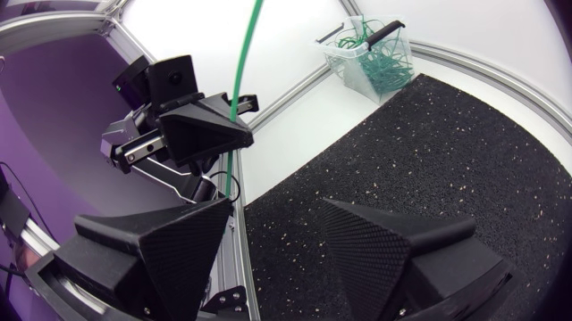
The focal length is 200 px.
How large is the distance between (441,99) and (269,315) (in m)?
0.543

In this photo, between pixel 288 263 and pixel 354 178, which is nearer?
pixel 288 263

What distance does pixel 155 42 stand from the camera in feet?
1.850

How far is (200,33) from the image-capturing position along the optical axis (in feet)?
1.949

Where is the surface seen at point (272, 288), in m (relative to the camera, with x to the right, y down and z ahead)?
(-0.010, 0.251, 0.308)

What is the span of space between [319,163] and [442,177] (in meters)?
0.266

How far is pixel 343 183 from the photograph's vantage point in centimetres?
37.3

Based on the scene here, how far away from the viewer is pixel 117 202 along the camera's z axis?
1.044m

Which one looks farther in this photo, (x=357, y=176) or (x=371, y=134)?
(x=371, y=134)

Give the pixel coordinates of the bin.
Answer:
(371, 55)

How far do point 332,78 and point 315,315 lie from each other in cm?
70.9

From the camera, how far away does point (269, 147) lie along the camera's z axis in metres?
0.656

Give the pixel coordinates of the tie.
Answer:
[242,58]

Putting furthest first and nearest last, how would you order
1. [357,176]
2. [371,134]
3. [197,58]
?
[197,58] → [371,134] → [357,176]

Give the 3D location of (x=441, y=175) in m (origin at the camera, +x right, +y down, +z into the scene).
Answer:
(0.263, 0.040, 0.245)

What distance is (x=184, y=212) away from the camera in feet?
0.215

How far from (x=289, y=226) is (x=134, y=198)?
136.4 centimetres

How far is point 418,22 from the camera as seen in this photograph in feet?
1.297

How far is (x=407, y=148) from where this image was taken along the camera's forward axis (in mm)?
322
